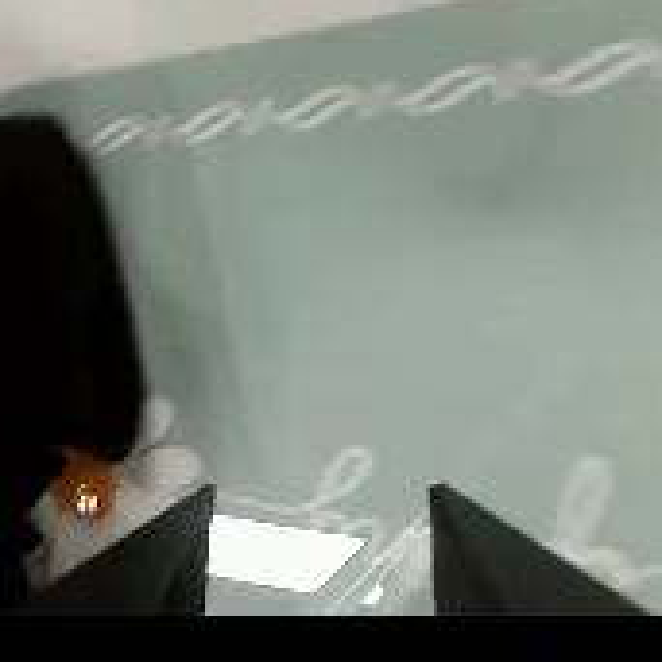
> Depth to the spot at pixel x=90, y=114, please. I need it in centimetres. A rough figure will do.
About 27 cm.
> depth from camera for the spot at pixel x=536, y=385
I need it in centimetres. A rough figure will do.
About 22 cm.
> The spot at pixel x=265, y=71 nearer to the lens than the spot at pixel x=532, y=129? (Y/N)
N.
